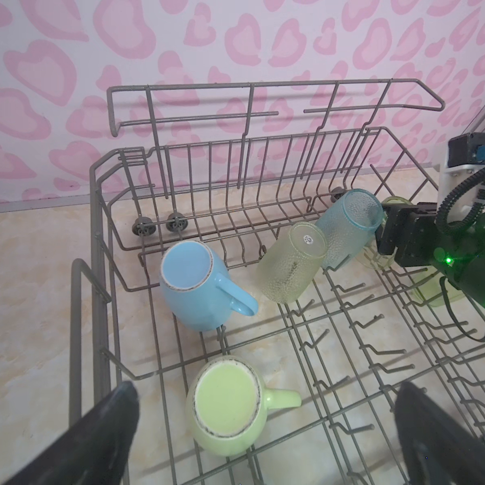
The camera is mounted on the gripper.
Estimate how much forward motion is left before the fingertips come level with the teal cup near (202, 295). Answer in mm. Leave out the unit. 168
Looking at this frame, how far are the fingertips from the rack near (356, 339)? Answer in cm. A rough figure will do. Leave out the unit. 37
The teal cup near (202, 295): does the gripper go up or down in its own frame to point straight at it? down
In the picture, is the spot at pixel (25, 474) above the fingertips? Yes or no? No.
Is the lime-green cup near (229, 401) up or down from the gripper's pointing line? down
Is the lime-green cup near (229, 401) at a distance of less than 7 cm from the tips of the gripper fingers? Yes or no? No.
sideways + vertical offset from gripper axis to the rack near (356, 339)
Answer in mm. right 149 and down 230
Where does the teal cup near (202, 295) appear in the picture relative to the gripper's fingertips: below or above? Above.
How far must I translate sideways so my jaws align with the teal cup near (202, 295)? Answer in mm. left 61
